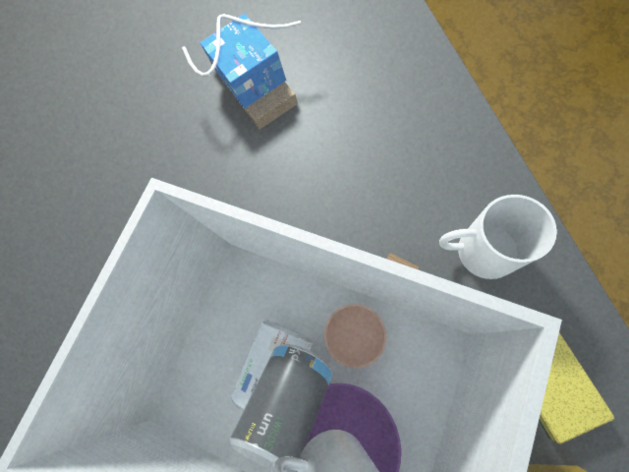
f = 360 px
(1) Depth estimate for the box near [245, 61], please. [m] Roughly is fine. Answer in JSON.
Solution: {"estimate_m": 0.57}
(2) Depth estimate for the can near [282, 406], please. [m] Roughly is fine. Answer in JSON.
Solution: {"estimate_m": 0.36}
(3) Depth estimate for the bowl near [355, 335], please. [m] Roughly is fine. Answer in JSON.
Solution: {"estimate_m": 0.51}
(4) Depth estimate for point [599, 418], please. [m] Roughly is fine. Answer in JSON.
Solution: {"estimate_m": 0.42}
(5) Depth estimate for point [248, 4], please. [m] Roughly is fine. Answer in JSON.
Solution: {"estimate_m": 0.73}
